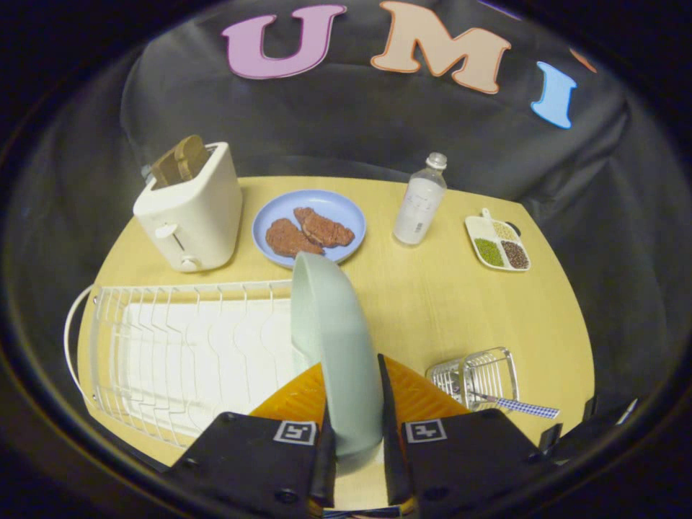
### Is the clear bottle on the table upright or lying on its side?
The bottle is standing upright.

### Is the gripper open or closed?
Closed on a pale green dish

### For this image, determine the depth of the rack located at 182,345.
About 10.2 inches

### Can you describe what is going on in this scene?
A gripper is holding a pale green dish above a light wooden table. On the table are a white toaster, a blue plate with two brown meat-like pieces, a bottle, a small divided dish, a white dish rack and a small wire basket. A dark cloth with large colourful letters hangs behind it all.

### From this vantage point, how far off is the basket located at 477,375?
About 11.1 inches

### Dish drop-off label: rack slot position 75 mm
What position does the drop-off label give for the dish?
The label gives a rack slot position of 75 mm.

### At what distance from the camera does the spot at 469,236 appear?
About 18.6 inches

